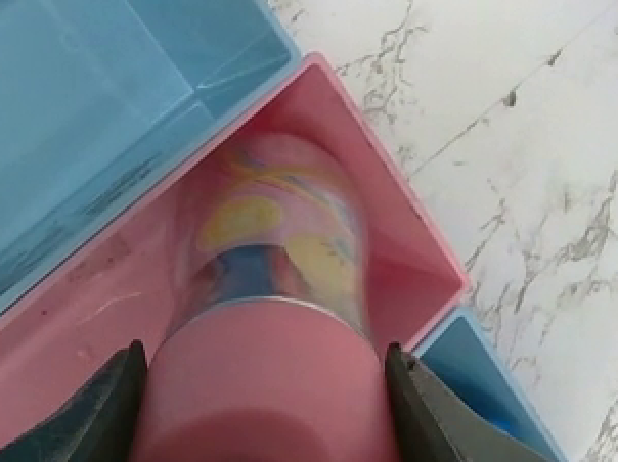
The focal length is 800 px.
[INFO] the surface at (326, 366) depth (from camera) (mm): 115
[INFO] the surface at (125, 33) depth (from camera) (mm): 232
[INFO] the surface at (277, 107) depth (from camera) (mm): 198
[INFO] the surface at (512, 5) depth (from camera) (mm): 302
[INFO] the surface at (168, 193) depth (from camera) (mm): 240
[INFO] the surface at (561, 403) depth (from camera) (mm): 328
